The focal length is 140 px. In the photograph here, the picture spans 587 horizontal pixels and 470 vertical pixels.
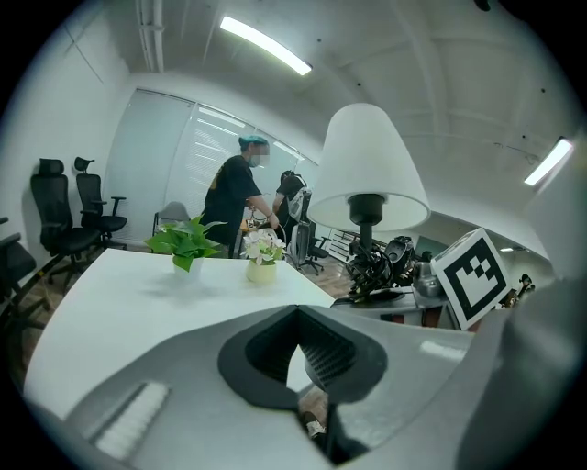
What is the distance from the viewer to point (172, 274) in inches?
14.64

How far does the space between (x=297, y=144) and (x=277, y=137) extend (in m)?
0.462

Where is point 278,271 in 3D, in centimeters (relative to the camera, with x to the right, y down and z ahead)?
(-8.1, 17.5, 67.7)

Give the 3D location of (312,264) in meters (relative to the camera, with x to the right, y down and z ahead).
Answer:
(0.366, 0.589, 2.796)

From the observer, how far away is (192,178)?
1670mm

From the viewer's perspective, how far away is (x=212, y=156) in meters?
1.732

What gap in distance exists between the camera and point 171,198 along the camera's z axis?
61.65 inches

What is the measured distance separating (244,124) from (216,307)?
2.558 m

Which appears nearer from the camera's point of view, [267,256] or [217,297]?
[217,297]

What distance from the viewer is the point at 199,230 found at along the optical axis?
0.389 metres

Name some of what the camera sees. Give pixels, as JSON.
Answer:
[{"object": "lamp", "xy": [367, 169]}]

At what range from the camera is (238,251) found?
86.68 inches

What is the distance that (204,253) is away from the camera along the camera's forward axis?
1.246 feet

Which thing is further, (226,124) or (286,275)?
(226,124)

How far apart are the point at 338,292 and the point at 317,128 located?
3288 millimetres

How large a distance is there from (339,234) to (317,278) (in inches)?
85.67

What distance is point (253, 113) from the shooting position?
1794mm

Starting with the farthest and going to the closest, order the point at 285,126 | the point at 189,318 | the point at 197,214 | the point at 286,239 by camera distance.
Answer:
1. the point at 285,126
2. the point at 197,214
3. the point at 286,239
4. the point at 189,318
